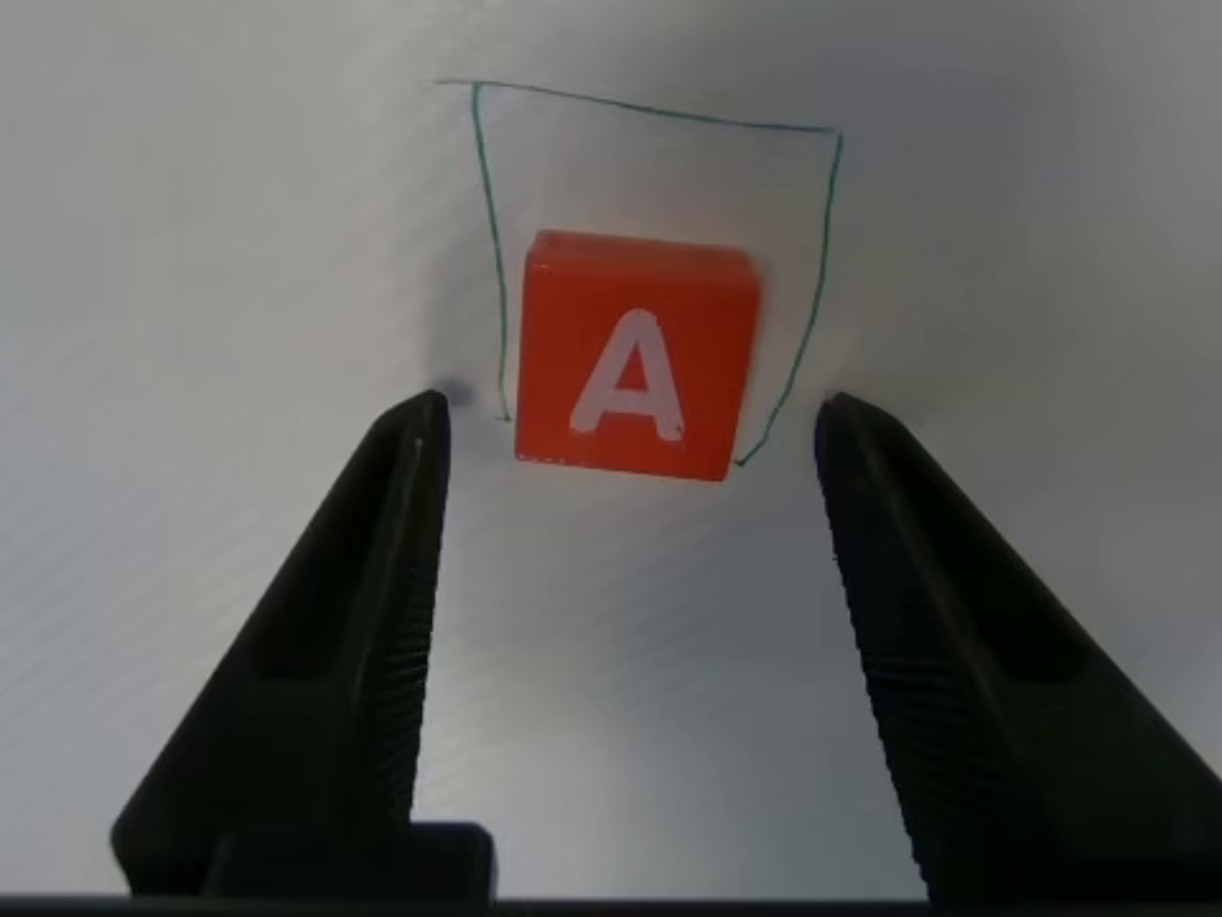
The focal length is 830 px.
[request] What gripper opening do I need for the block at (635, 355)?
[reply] Measured across, the block at (635, 355) comes to 1.1 inches.
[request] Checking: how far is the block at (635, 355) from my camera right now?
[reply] Looking through the camera, the block at (635, 355) is about 4.1 inches away.
